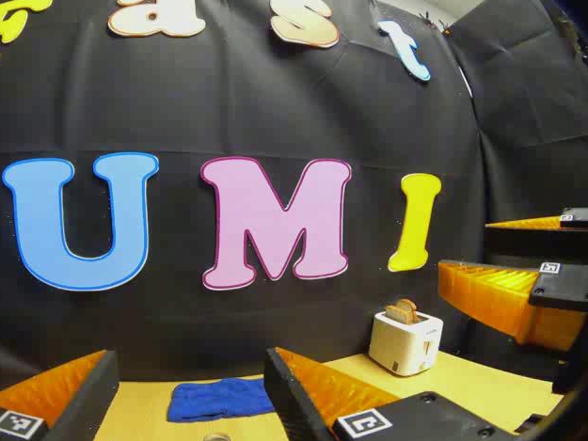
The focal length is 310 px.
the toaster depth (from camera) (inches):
27
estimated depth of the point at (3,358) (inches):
16
